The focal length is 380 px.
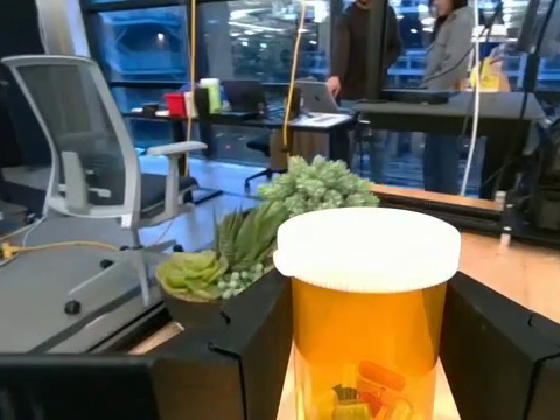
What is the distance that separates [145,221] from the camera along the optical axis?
5.665ft

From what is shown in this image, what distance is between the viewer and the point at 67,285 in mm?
2098

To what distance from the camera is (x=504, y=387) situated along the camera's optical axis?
2.44 inches

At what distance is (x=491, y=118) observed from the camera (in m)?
0.837

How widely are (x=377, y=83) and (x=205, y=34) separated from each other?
123.33 inches

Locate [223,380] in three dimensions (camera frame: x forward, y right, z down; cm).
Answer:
(5.6, -0.8, 2.5)

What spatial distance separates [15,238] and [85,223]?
41.2cm

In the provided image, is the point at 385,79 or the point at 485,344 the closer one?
the point at 485,344

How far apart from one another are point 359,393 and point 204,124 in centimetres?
237.2

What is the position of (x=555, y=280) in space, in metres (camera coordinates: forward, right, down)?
(0.438, 0.346, 0.089)

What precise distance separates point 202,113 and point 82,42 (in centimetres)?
277.9

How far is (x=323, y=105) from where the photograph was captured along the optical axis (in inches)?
89.98

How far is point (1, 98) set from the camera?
269.8 cm

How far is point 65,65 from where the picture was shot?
1465 mm

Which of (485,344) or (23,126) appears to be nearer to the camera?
(485,344)

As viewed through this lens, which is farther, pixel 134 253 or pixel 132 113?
pixel 132 113

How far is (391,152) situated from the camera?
3.066 metres
